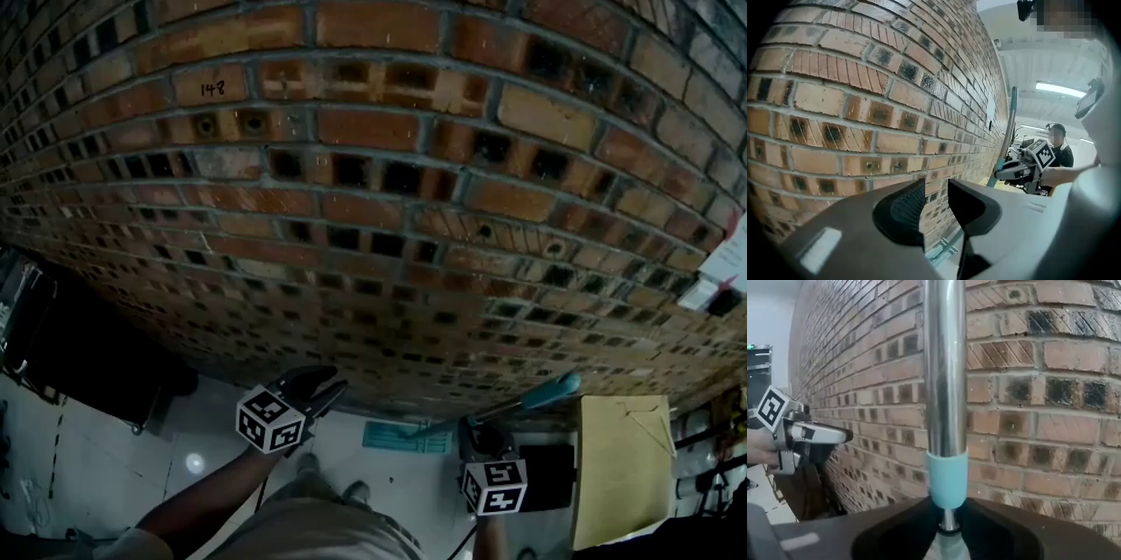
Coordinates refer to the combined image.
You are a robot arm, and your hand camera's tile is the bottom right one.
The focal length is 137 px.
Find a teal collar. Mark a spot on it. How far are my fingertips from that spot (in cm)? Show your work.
Where the fingertips would meet: at (942, 495), depth ~ 10.7 cm
Teal collar: at (944, 480), depth ~ 8.2 cm
Forward = object depth - fingertip depth = 8.2 - 10.7 = -2.5 cm
Right of the fingertips ~ 0.3 cm
Down from the fingertips ~ -2.2 cm
Distance = sqrt(forward**2 + right**2 + down**2) = sqrt((-2.5)**2 + 0.3**2 + (-2.2)**2) = 3.3 cm
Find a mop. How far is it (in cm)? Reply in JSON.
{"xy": [944, 340], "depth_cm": 6.0}
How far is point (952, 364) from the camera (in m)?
0.064
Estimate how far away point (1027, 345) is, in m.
0.196
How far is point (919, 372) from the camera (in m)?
0.306
